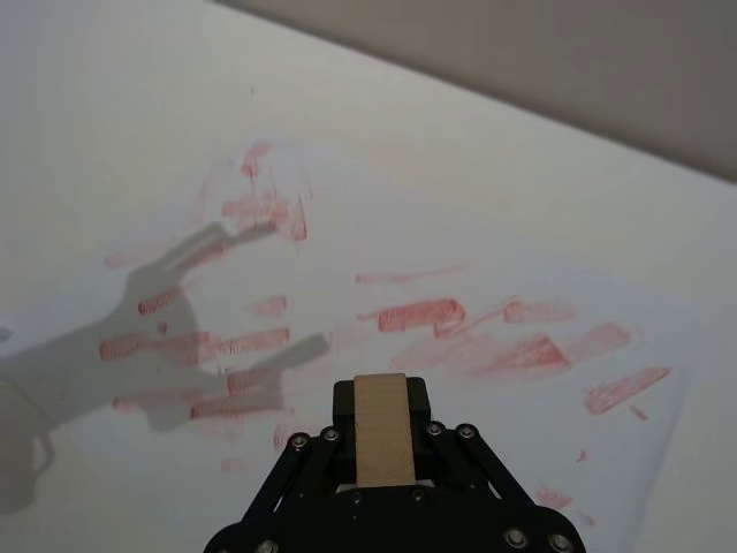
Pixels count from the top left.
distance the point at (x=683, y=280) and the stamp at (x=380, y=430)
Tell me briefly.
Roughly 0.167 metres in a straight line.

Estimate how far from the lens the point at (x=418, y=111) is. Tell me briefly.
About 0.301 metres from the camera.

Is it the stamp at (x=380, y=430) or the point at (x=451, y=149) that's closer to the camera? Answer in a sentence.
It's the stamp at (x=380, y=430).

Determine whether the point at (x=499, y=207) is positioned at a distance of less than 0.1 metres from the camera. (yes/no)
No

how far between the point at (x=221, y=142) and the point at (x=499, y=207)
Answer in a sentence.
My estimate is 0.190 metres.

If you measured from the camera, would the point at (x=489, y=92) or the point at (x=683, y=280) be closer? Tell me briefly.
the point at (x=683, y=280)

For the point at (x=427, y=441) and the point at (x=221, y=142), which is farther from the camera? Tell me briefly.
The point at (x=221, y=142), by depth.

